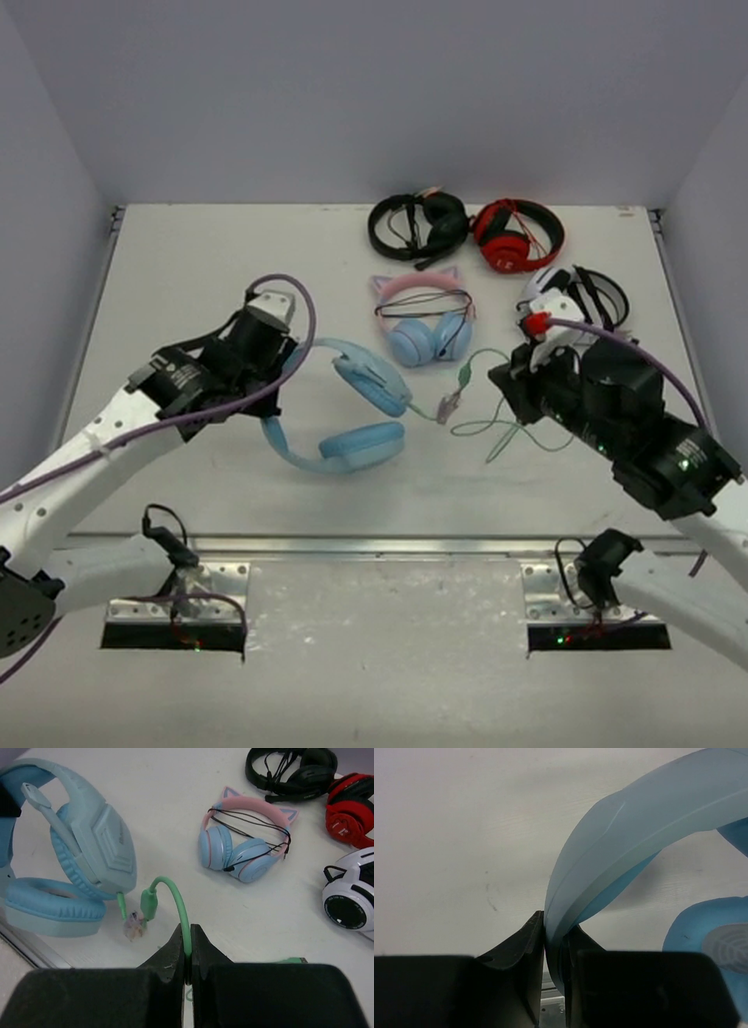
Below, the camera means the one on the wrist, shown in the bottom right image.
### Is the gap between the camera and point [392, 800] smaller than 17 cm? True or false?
False

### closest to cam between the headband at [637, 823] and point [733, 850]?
The headband at [637, 823]

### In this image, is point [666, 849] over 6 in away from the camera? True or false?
True

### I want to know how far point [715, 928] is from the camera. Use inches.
~6.8 in

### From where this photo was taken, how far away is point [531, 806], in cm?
~30.3 cm

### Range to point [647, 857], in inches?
~2.9 in

